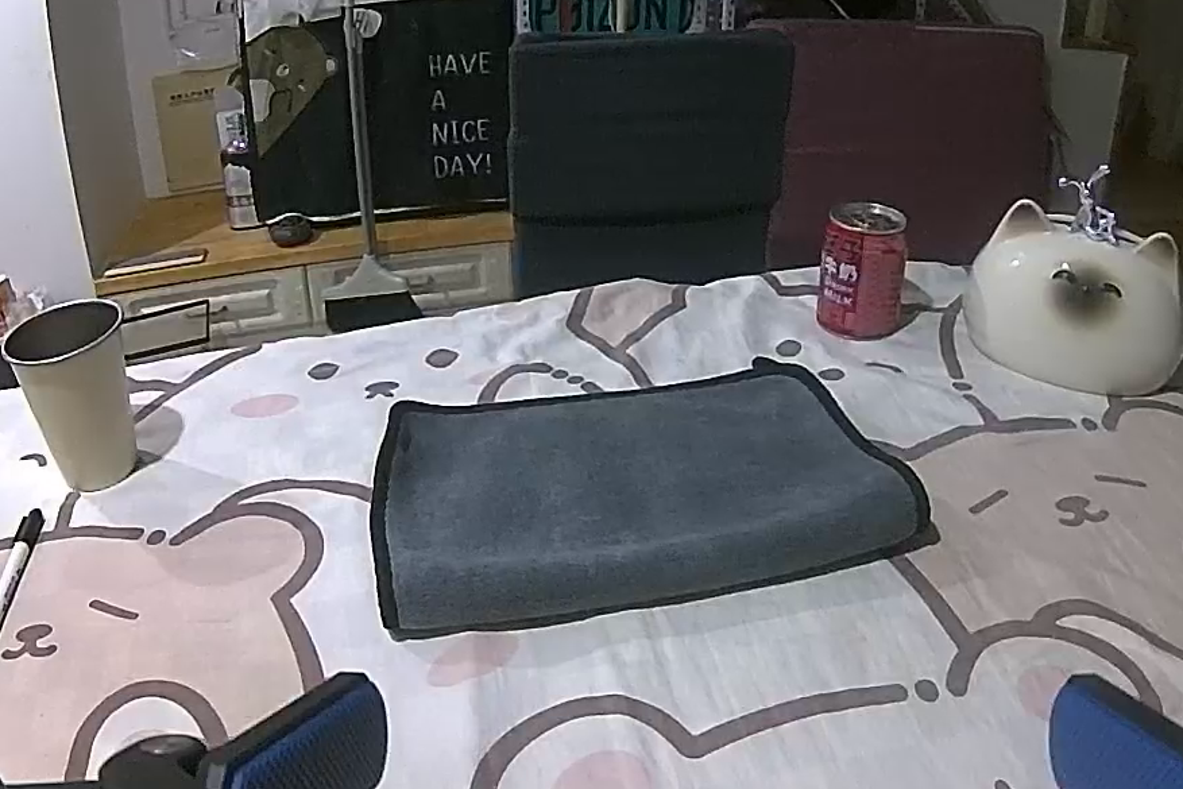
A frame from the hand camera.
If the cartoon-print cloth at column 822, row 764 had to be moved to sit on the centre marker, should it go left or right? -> Left
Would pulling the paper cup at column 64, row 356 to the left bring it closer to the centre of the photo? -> No
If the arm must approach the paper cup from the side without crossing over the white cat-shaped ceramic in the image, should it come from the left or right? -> Left
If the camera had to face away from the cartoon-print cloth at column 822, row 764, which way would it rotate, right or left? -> Left
